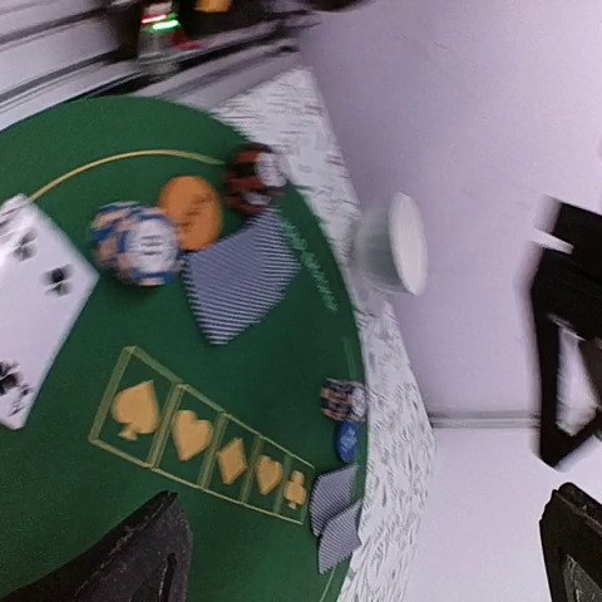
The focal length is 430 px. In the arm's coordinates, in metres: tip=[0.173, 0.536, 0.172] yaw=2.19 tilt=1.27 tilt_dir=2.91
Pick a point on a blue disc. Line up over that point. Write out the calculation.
Blue disc: at (349, 439)
Where the gripper would land: (62, 454)
Gap right in the image ≈ 0.284 m
Gap up in the image ≈ -0.008 m (measured in the arm's xy plane; from this camera angle, the point appears above the landing spot)
Image right, in the arm's axes = (cos(yaw), sin(yaw)) = (cos(2.19), sin(2.19)) = (-0.580, 0.814)
Image up, in the arm's axes = (-sin(yaw), cos(yaw)) = (-0.814, -0.580)
Move = gap right · image right + gap up · image up = 0.284 · (-0.580, 0.814) + (-0.008) · (-0.814, -0.580) = (-0.158, 0.236) m
Goal = tip + move = (0.173, 0.536) + (-0.158, 0.236) = (0.015, 0.772) m
Length of the move = √((-0.158)² + 0.236²) = 0.284 m
Already lined up (within 0.02 m)? 0.284 ≥ 0.02, so no
